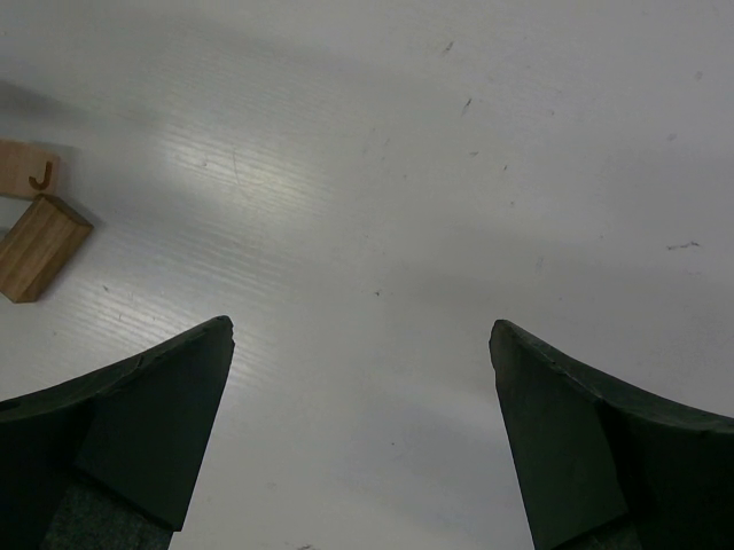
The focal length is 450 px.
camera range to the surface at column 184, row 382 - 11.3 cm
camera range to the surface at column 157, row 389 - 10.0 cm
camera range to the surface at column 242, row 487 - 26.5 cm
